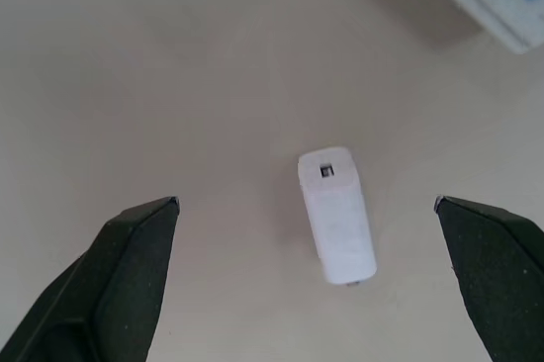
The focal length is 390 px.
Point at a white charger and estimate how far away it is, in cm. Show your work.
Position in the image: (337, 216)
Endpoints: (321, 149), (354, 282)
Span in pixels = √((354 - 321)² + (282 - 149)²) = 137 px
Real span ≈ 5.2 cm
Distance = focal length × real span / span in pixels = 390 × 5.2 / 137 = 14.8 cm
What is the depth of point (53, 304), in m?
0.061
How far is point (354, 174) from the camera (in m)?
0.138
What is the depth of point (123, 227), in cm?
7.5
